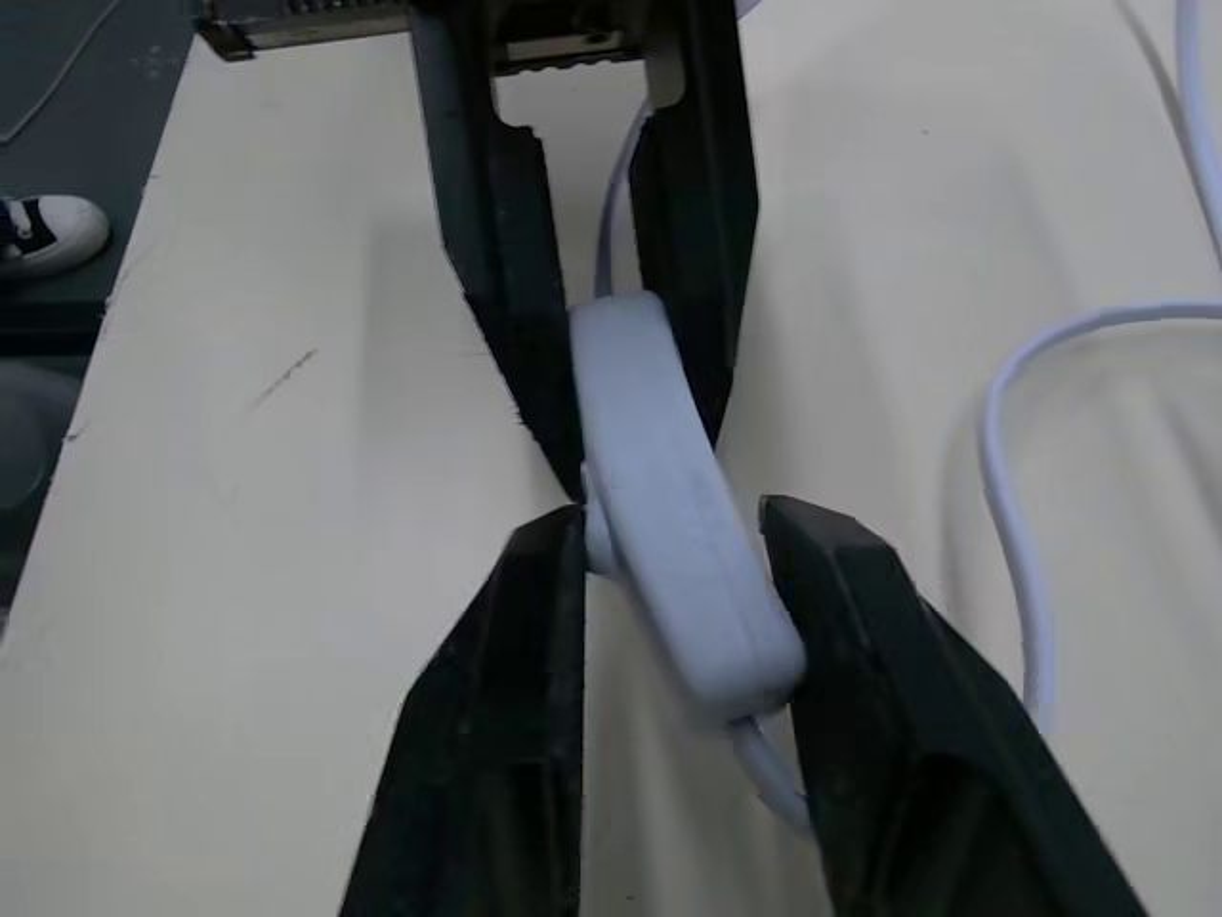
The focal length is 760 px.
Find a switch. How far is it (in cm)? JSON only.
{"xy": [669, 507], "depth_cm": 8.4}
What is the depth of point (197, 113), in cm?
20.3
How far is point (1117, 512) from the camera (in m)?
0.17
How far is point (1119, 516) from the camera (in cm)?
16.4
